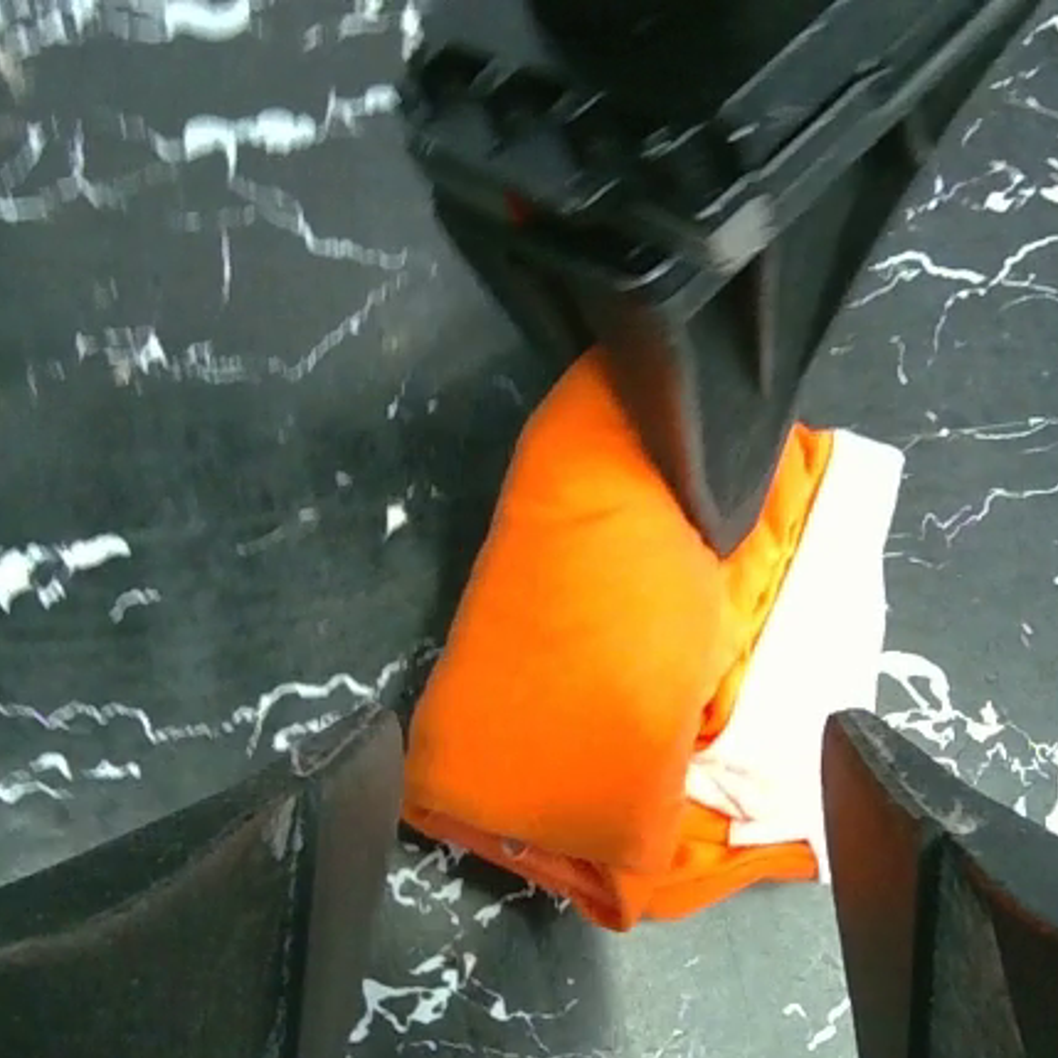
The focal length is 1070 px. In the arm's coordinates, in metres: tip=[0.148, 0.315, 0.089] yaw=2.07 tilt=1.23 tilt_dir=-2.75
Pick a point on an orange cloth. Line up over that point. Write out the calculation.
Orange cloth: at (585, 684)
Where the gripper would land: (558, 772)
Error right in the picture ≈ 0.003 m
Error up in the picture ≈ 0.014 m
Picture right, in the arm's axes = (cos(yaw), sin(yaw)) = (cos(2.07), sin(2.07)) = (-0.479, 0.878)
Picture up, in the arm's axes = (-sin(yaw), cos(yaw)) = (-0.878, -0.479)
Move = error right × picture right + error up × picture up = 0.003 × (-0.479, 0.878) + 0.014 × (-0.878, -0.479) = (-0.014, -0.004) m
Target = tip + move = (0.148, 0.315) + (-0.014, -0.004) = (0.134, 0.311) m
Length of the move = √((-0.014)² + (-0.004)²) = 0.015 m
Lined up before moving (within 0.02 m)? 0.015 < 0.02, so yes
